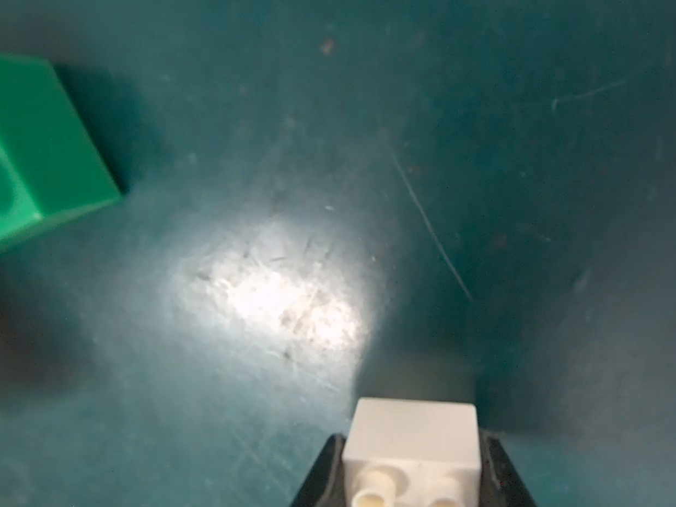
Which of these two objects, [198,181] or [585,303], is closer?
[585,303]

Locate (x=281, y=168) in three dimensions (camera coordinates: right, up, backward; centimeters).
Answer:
(-1.3, 2.0, -9.3)

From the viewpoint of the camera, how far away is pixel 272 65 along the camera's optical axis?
8.7cm

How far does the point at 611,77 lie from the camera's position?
0.226ft

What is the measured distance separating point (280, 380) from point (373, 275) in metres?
0.042

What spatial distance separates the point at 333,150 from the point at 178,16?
46mm

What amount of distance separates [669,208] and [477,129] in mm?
46

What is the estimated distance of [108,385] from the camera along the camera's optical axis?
5.07 inches

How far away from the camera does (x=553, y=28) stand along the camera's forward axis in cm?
7.0

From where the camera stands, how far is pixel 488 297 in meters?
0.088

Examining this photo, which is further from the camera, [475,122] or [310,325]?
[310,325]

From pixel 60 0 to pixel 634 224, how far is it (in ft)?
0.470

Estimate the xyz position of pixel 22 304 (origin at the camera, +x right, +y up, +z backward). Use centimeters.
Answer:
(-9.3, -1.4, -12.7)

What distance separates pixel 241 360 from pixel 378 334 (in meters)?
0.042

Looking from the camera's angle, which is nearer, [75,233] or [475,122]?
[475,122]

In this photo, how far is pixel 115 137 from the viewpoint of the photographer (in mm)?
103

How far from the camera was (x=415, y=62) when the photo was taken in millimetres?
79

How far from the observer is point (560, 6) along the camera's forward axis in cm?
6.8

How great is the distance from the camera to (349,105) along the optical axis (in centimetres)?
8.7

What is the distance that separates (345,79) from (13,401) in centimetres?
14.8

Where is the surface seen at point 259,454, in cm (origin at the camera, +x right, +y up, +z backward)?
(-2.4, -5.9, -12.2)
